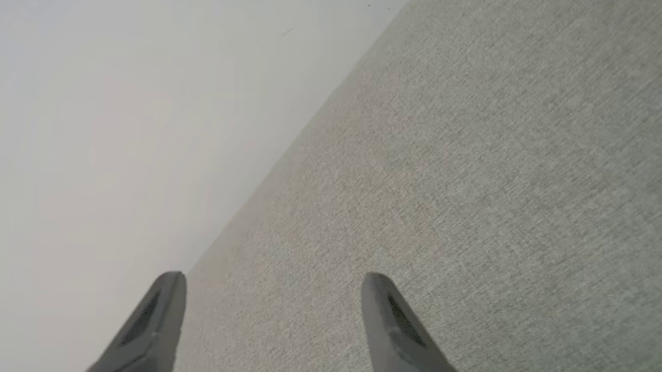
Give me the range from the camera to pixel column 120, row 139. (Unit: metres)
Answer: About 0.619 metres.
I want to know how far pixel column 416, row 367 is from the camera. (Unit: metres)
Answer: I'd estimate 0.080 metres.
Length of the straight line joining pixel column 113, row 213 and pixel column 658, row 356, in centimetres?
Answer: I get 72.4 centimetres.
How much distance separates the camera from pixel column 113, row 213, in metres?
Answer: 0.697 metres, roughly.
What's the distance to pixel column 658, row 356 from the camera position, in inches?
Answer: Pixel column 658, row 356 sits about 4.9 inches away.
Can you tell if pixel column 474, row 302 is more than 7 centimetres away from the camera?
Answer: Yep
